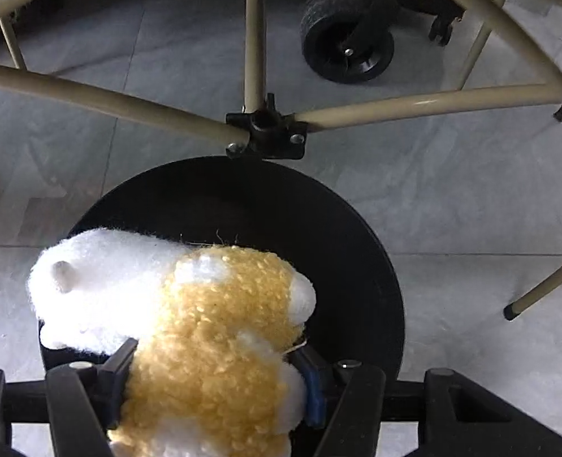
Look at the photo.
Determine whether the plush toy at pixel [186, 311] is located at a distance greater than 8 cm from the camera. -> yes
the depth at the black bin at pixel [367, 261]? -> 28.0 cm
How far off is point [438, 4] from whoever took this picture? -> 79.5 cm
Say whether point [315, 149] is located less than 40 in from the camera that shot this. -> yes
